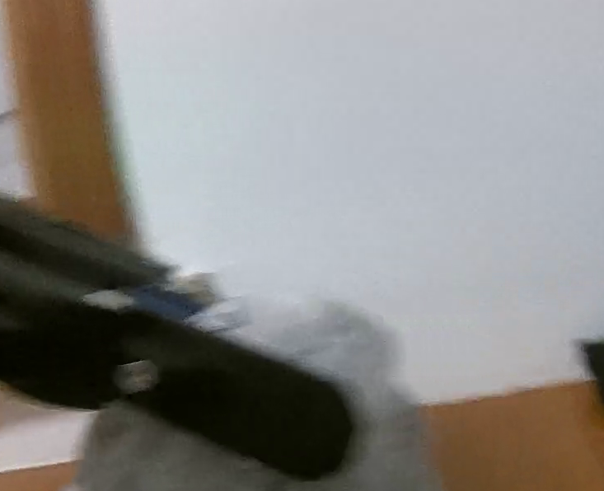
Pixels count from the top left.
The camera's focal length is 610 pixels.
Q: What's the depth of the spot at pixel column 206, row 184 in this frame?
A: 38.4 cm
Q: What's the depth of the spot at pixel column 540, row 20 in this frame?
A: 33.4 cm
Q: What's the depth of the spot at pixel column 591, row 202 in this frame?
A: 34.4 cm
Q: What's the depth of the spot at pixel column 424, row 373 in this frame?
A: 37.8 cm
